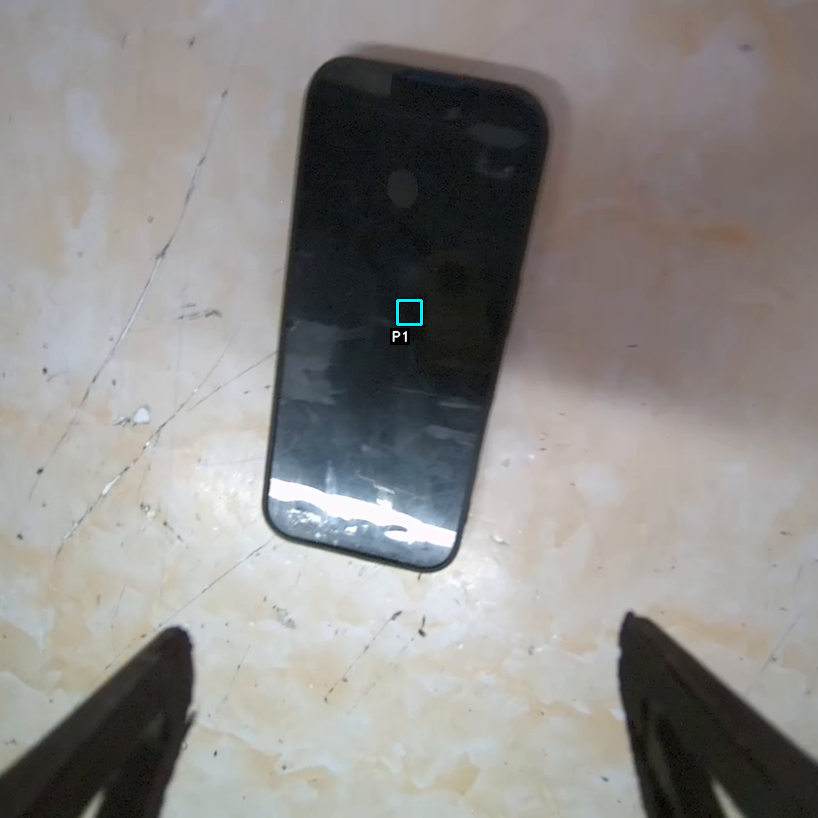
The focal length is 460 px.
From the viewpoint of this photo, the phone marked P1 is 15 centimetres away.
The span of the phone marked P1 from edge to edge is 7 centimetres.
